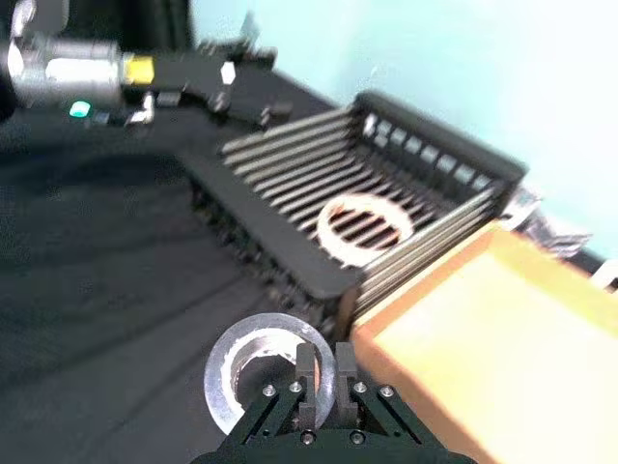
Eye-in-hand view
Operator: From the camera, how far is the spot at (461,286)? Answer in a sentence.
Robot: Relative to the camera, the spot at (461,286) sits at a depth of 14.0 inches.
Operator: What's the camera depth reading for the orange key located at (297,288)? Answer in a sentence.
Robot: This image doesn't seem to have an orange key in it.
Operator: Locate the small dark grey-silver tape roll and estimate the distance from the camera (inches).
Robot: (253,380), 10.8 inches
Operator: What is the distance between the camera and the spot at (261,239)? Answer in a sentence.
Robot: The spot at (261,239) appears at a camera distance of 10.2 inches.
